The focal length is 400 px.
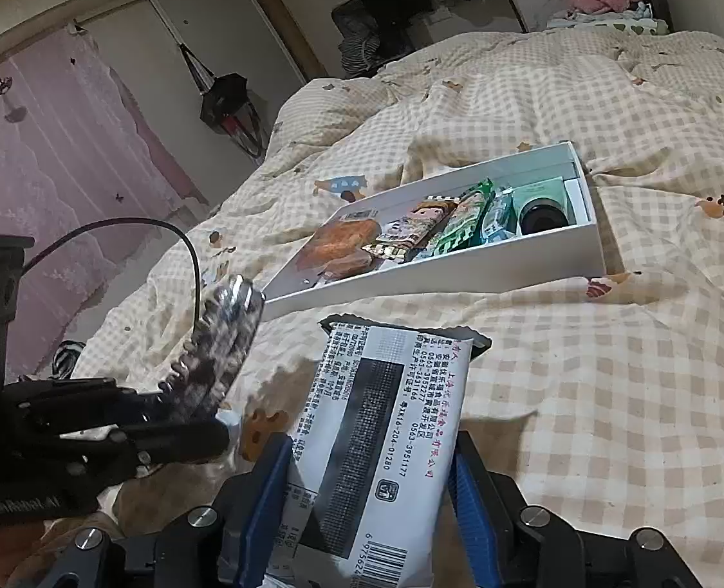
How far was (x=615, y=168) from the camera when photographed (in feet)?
0.94

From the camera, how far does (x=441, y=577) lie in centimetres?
9.9

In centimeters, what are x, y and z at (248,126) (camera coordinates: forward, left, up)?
(201.3, 62.5, 94.4)

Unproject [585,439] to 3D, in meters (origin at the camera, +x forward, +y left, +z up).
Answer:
(0.114, -0.077, -0.048)

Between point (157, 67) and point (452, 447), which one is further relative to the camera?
point (157, 67)

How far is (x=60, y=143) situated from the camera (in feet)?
3.99

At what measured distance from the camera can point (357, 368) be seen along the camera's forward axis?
0.12 m

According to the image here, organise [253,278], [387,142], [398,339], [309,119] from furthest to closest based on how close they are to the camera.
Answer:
[309,119]
[387,142]
[253,278]
[398,339]

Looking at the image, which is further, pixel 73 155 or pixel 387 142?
pixel 73 155

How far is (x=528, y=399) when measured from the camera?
139 millimetres

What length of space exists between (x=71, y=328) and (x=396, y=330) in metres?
1.64

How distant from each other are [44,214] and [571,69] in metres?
1.70

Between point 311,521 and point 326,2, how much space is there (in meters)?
3.08

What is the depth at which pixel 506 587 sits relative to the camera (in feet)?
0.18

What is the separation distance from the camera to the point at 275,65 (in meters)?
2.32

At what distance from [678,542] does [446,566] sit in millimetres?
75

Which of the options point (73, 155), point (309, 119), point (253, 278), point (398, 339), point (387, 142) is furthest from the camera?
point (73, 155)

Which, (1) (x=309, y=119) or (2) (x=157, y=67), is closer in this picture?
(1) (x=309, y=119)

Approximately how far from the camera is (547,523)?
6.6 cm

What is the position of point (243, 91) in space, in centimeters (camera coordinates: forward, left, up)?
(192.0, 64.6, 112.8)

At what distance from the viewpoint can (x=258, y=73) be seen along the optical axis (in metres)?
2.19

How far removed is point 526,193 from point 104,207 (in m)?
1.68

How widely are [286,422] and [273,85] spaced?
103.38 inches
